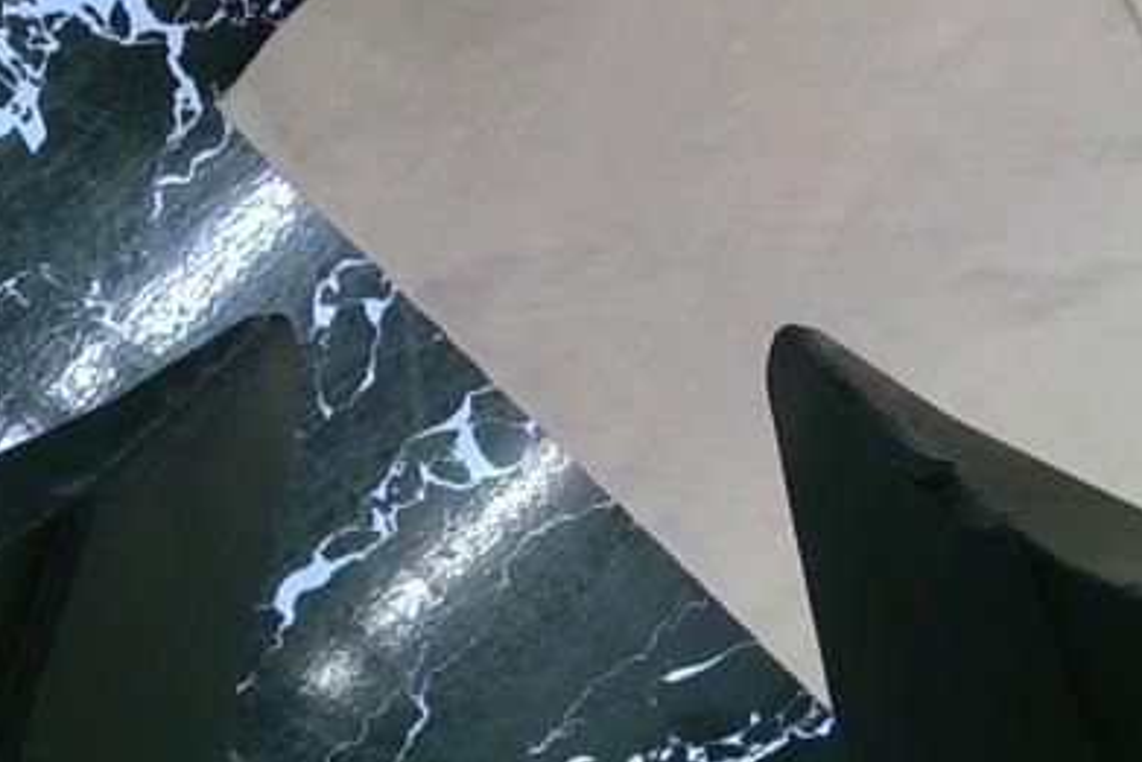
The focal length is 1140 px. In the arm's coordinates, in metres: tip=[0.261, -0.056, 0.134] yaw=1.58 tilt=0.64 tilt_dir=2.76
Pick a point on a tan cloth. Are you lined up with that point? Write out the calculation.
Tan cloth: at (763, 42)
Spot straight below the gripper: (389, 151)
Error right in the image ~ 0.092 m
Error up in the image ~ 0.023 m
Image right, in the arm's axes = (cos(yaw), sin(yaw)) = (cos(1.58), sin(1.58)) = (-0.009, 1.000)
Image up, in the arm's axes = (-sin(yaw), cos(yaw)) = (-1.000, -0.009)
Move = error right * image right + error up * image up = 0.092 * (-0.009, 1.000) + 0.023 * (-1.000, -0.009) = (-0.024, 0.092) m
Goal = tip + move = (0.261, -0.056) + (-0.024, 0.092) = (0.237, 0.036) m
Distance to move = sqrt((-0.024)**2 + 0.092**2) = 0.095 m
Lined up (within 0.02 m)? 0.095 >= 0.02, so no
